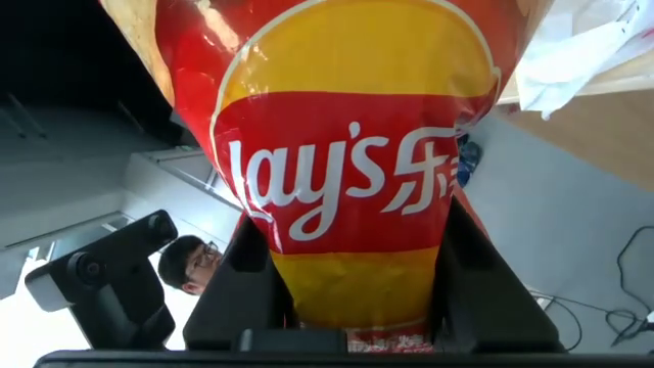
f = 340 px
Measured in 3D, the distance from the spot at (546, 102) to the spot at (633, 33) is 91 mm.
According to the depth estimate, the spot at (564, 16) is 427 mm from the camera.
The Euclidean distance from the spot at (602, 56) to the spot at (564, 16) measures 169 mm.
